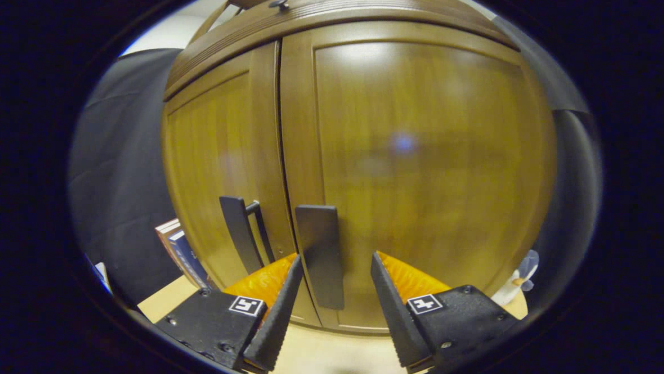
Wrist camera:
Which is further off, pixel (198, 262) or the still-shut shoe cabinet at (422, 147)? Answer in JSON.
Answer: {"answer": "pixel (198, 262)"}
what depth is pixel (268, 193) at
I need it in millimetres. Answer in JSON.
Answer: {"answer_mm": 169}
What distance is pixel (375, 204) from the camera at, in millimetres? Answer in JSON.
Answer: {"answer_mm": 146}
which one closer to camera, pixel (221, 225) or pixel (323, 104)? Answer in JSON.
Answer: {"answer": "pixel (323, 104)"}
From the camera, how far is pixel (468, 118), in millimetres? Answer in JSON.
Answer: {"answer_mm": 101}
